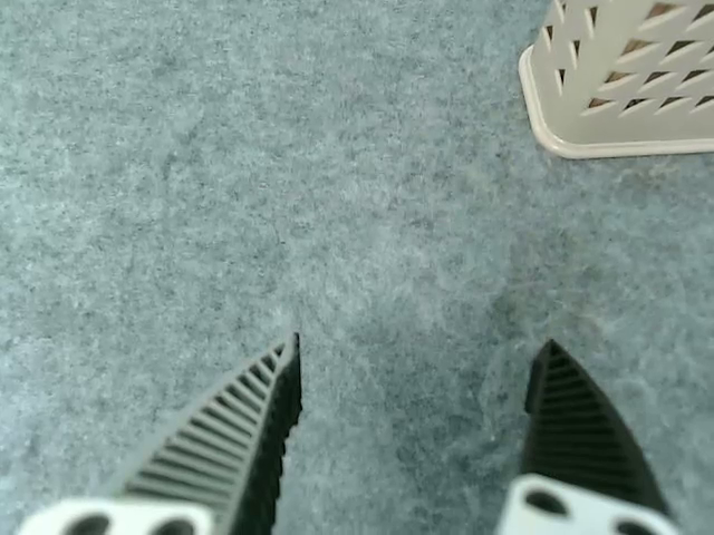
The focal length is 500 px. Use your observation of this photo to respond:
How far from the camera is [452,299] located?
0.692ft

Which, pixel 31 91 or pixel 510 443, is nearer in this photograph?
pixel 510 443

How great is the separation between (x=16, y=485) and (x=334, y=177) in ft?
0.58

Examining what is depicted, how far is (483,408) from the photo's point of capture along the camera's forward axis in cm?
19.7

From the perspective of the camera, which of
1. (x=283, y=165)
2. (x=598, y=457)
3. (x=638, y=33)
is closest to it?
(x=598, y=457)

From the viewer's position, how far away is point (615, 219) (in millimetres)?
218

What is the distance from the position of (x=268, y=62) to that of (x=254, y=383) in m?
0.20

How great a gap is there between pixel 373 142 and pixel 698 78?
0.13 m

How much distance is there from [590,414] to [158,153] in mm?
213

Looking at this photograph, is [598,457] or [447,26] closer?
[598,457]

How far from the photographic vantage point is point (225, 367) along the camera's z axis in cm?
20.3

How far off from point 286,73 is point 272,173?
0.182ft

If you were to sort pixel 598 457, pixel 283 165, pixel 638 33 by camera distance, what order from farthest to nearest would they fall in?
pixel 283 165 → pixel 638 33 → pixel 598 457

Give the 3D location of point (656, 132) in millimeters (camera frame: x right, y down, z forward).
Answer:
(131, -61, 221)

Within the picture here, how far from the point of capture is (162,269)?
218 mm

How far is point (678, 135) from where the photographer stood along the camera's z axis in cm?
22.1

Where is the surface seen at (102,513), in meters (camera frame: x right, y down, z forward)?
(-0.036, 0.034, 0.071)

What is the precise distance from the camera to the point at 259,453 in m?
0.09

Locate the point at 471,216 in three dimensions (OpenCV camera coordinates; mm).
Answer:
(51, -24, 222)

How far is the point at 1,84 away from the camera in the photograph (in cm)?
25.1

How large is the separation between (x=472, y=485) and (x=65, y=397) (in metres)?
0.16

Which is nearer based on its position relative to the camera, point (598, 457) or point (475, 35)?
point (598, 457)

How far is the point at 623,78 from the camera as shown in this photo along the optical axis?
0.665 ft
